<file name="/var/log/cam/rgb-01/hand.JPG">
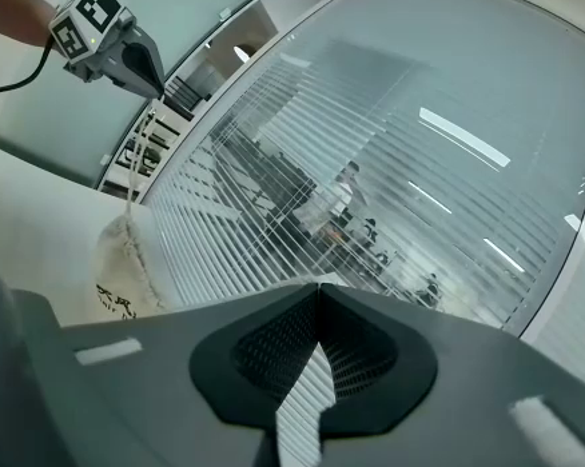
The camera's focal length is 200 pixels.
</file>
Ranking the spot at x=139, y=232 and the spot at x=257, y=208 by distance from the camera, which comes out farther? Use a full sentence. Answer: Between the spot at x=139, y=232 and the spot at x=257, y=208, the one lying at greater depth is the spot at x=139, y=232.
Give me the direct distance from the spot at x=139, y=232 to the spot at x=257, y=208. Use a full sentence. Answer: The distance from the spot at x=139, y=232 to the spot at x=257, y=208 is 429 millimeters.
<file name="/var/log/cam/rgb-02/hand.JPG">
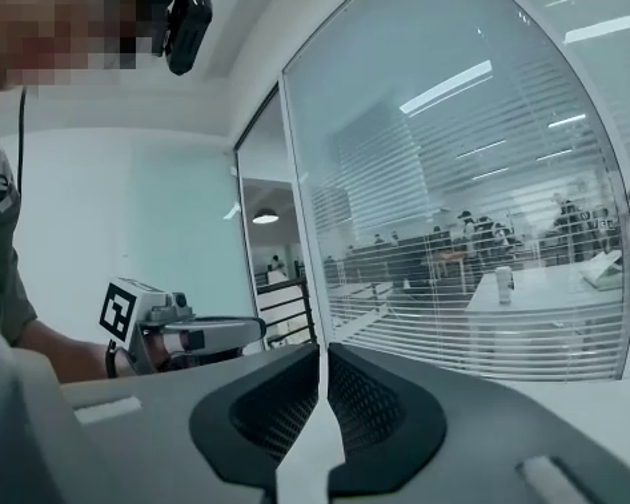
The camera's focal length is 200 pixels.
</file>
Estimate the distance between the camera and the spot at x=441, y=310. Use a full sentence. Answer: The spot at x=441, y=310 sits 521 millimeters from the camera.
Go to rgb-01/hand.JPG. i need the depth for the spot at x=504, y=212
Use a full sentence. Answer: The spot at x=504, y=212 lies at roughly 257 millimeters from the camera.
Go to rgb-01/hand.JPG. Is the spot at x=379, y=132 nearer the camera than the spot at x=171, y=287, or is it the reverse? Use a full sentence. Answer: Depth-wise, of the spot at x=379, y=132 and the spot at x=171, y=287, the nearer is the spot at x=379, y=132.
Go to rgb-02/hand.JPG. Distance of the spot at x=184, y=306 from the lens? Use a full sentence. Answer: The camera sees the spot at x=184, y=306 at a depth of 237 millimeters.
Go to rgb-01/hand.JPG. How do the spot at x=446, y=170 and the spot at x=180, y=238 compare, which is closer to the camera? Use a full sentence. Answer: In the depth comparison of the spot at x=446, y=170 and the spot at x=180, y=238, the closer one is the spot at x=446, y=170.
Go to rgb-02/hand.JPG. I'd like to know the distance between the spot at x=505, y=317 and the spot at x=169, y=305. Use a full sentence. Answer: The spot at x=505, y=317 and the spot at x=169, y=305 are 690 millimeters apart.
